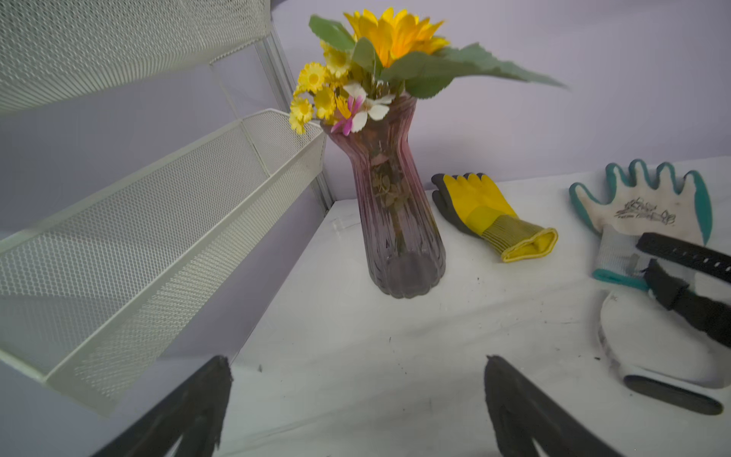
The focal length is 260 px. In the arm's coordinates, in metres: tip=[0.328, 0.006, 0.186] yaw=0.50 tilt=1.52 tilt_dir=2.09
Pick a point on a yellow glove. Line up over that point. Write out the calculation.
Yellow glove: pixel (519, 240)
Spot straight below the gripper: below the image
Gap right in the image ≈ 0.161 m
Gap up in the image ≈ 0.198 m
Image right, in the arm's axes = (cos(yaw), sin(yaw)) = (cos(0.50), sin(0.50)) = (0.878, 0.479)
Image up, in the arm's axes = (-sin(yaw), cos(yaw)) = (-0.479, 0.878)
Move = gap right * image right + gap up * image up = 0.161 * (0.878, 0.479) + 0.198 * (-0.479, 0.878) = (0.047, 0.251) m
Goal = tip + move = (0.328, 0.006) + (0.047, 0.251) = (0.375, 0.257) m
Distance to move = sqrt(0.047^2 + 0.251^2) = 0.255 m
Already lined up (within 0.02 m)? 0.255 >= 0.02, so no
